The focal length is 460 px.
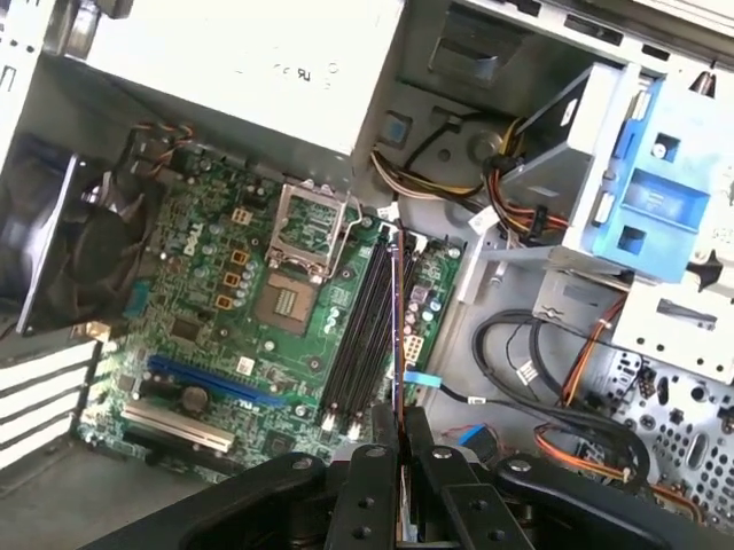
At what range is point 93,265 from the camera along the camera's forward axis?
0.254 meters

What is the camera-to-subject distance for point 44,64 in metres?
0.196

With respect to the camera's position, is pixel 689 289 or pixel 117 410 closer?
pixel 689 289

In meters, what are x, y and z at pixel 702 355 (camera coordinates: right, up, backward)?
(0.157, -0.036, -0.211)

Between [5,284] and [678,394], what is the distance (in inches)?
15.48

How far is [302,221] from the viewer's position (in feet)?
1.150

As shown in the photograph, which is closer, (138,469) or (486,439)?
(486,439)

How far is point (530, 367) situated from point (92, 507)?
33.2cm

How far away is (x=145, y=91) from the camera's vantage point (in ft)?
0.714

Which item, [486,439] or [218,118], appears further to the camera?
[486,439]

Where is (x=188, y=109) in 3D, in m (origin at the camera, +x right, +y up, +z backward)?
(-0.090, 0.086, -0.227)

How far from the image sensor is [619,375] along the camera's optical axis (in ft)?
1.185

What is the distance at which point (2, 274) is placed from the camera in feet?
0.694

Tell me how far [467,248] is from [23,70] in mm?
291

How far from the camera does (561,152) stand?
0.718 ft

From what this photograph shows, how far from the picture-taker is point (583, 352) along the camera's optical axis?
0.310m

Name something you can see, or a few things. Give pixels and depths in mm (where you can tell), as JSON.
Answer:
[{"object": "ram", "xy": [397, 334]}, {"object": "bare processor socket", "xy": [287, 291], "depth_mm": 353}]

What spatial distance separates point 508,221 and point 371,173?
0.113m
